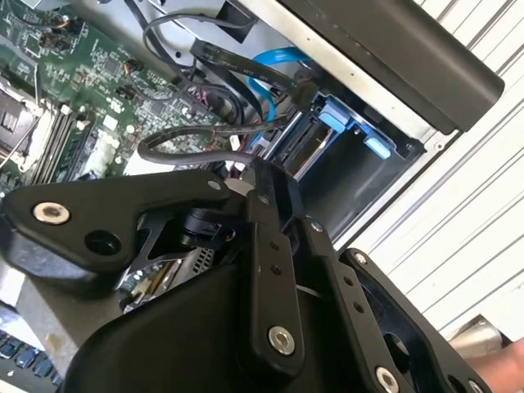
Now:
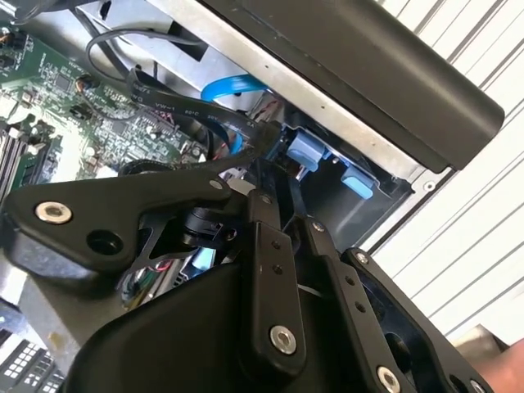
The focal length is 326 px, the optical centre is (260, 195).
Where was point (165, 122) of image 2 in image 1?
[200, 103]
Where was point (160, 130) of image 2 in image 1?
[195, 111]
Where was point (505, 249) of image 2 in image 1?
[511, 238]
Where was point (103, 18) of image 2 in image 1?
[162, 4]
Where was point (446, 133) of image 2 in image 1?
[454, 99]
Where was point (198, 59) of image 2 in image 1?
[240, 41]
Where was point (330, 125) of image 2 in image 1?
[357, 90]
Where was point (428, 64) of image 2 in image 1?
[441, 40]
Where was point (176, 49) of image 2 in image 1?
[222, 32]
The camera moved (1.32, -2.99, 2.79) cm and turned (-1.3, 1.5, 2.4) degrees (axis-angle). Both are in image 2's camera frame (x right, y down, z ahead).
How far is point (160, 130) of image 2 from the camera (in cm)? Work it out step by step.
In image 1: (195, 111)
Lens distortion: small
Corrected for the turn = (195, 111) rotated by (1.3, -1.5, -2.4) degrees = (182, 106)
Parallax in y = 106 - 130 = -24 px
Pixels from centre = 106 - 195 = -89 px
Depth = (focal length * move down - pixels from centre * move ahead) / parallax = (326 * (-2.99) - (-89) * 2.79) / (-24) = (-974.74 - (-248.31)) / (-24) = -726.43 / (-24) = 30.3 cm
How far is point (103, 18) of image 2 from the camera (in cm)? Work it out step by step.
In image 1: (162, 4)
Lens distortion: small
Corrected for the turn = (162, 4) rotated by (1.3, -1.5, -2.4) degrees = (143, -3)
Parallax in x = 143 - 103 = 40 px
Pixels from centre = 143 - 260 = -117 px
Depth = (focal length * move right - pixels from centre * move ahead) / parallax = (326 * 1.32 - (-117) * 2.79) / 40 = (430.32 - (-326.43)) / 40 = 756.75 / 40 = 18.9 cm
